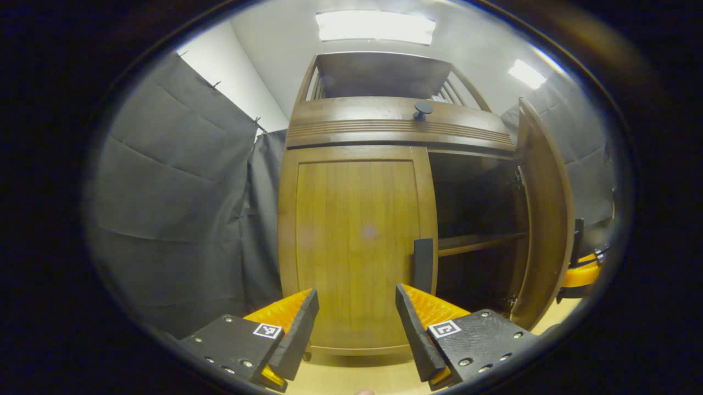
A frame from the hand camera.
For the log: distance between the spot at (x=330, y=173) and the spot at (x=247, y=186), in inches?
Approx. 32.6 in
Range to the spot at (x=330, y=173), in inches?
Approx. 9.3 in
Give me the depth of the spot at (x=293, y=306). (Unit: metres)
Approx. 0.100 m
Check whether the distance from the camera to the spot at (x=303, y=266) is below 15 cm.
No
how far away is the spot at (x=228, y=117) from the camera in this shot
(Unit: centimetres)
Approx. 74.5 cm
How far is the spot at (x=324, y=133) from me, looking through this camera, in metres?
Approx. 0.250 m
